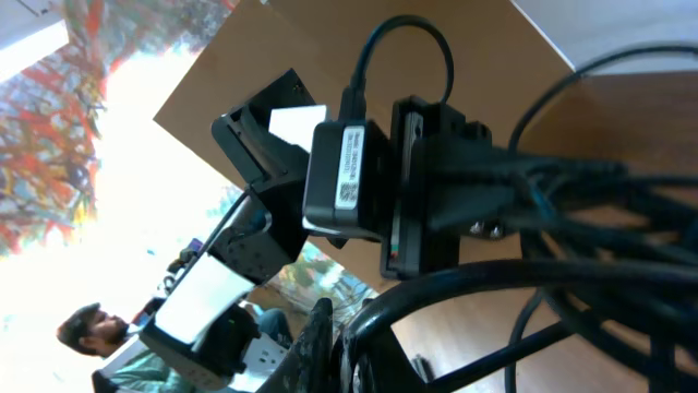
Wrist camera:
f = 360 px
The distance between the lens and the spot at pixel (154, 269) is 2850 mm.
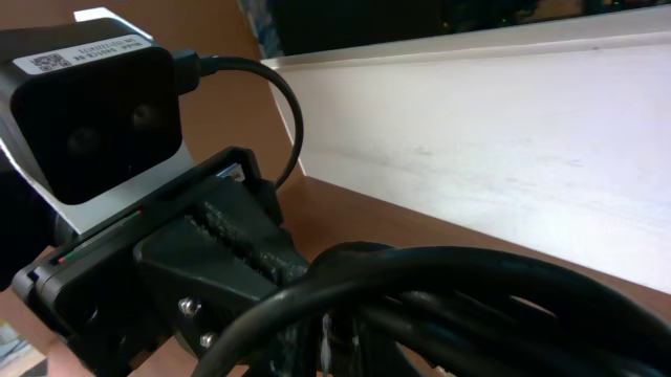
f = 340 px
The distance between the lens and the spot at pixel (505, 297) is 70 mm.
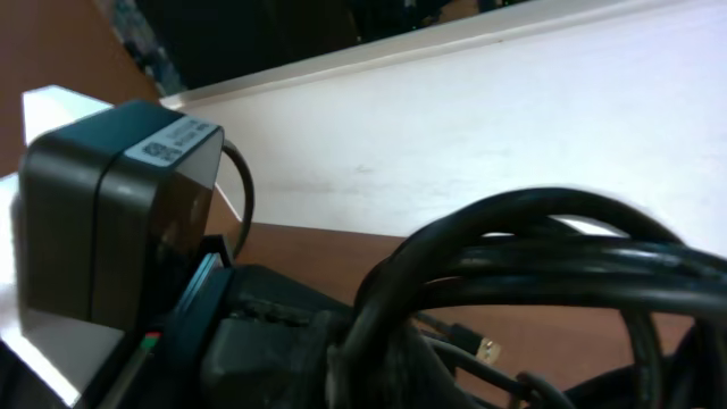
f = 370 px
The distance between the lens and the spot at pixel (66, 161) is 64 mm.
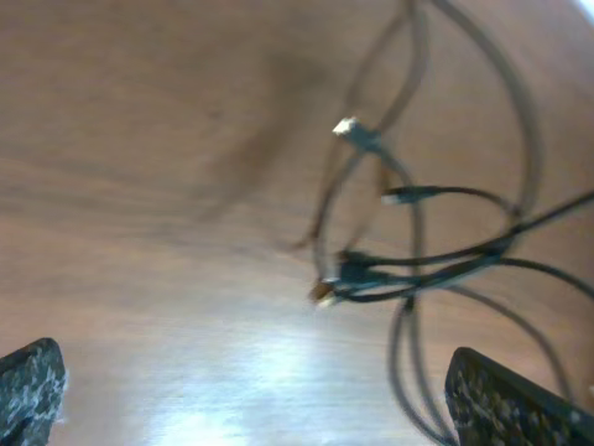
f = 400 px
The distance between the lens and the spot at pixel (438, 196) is 456 mm.
